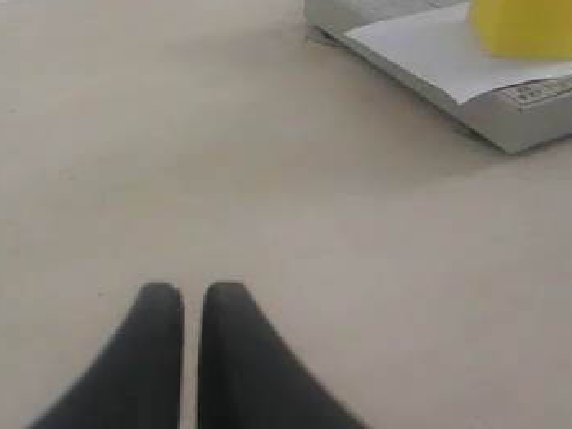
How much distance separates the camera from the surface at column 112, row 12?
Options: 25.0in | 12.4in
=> 25.0in
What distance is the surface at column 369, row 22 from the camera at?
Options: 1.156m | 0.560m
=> 0.560m
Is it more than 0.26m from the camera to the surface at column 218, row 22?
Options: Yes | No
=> Yes
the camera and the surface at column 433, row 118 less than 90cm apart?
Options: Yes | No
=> Yes
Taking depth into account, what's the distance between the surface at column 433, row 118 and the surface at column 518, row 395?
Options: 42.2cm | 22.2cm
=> 22.2cm
